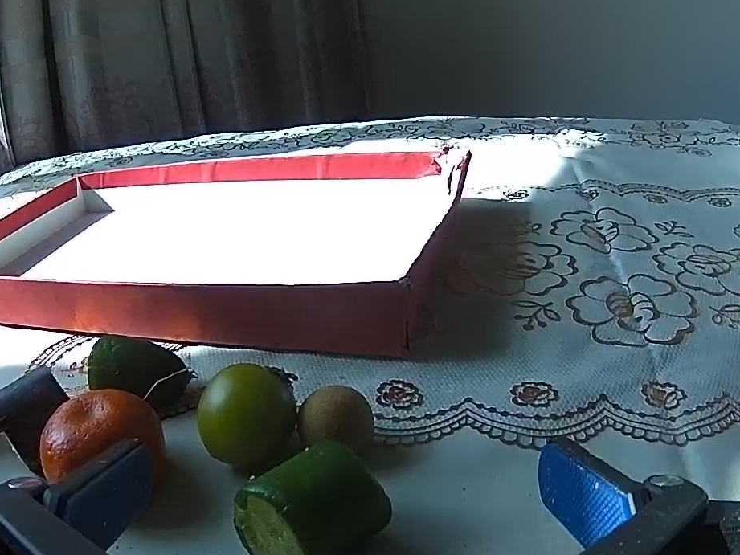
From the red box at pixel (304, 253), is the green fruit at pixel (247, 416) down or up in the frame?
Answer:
Down
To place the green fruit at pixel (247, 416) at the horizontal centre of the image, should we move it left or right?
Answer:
Right
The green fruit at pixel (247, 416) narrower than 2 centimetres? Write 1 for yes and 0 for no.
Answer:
0
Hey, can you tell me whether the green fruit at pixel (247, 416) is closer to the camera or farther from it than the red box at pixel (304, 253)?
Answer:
Closer
